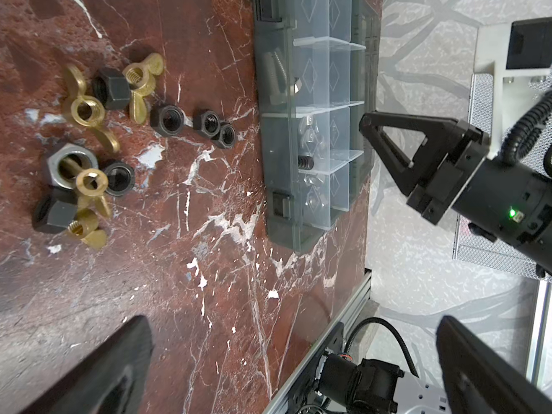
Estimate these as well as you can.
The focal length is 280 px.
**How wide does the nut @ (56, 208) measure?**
2.1 cm wide.

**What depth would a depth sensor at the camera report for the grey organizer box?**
It's 31.2 cm away.

